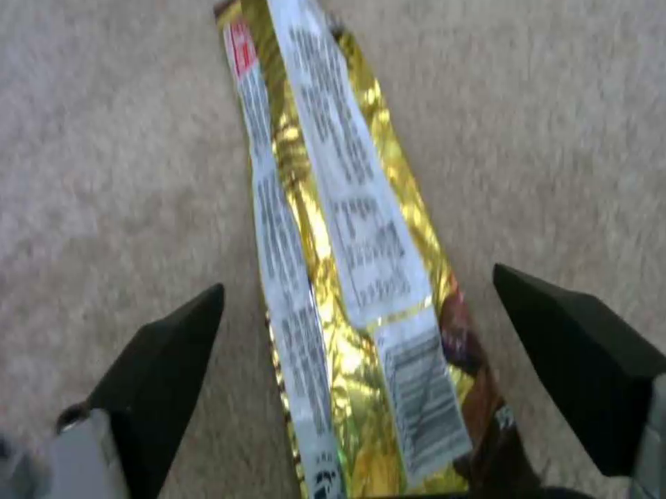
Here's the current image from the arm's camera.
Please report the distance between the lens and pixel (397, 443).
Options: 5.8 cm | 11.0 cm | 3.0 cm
11.0 cm
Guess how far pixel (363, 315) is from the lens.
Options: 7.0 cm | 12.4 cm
12.4 cm
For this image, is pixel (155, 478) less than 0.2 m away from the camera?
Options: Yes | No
Yes
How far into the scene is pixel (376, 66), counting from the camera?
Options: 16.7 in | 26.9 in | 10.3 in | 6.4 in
6.4 in
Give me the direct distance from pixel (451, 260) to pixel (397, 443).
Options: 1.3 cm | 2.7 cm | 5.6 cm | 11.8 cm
5.6 cm
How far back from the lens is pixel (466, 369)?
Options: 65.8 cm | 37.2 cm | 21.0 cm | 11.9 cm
11.9 cm
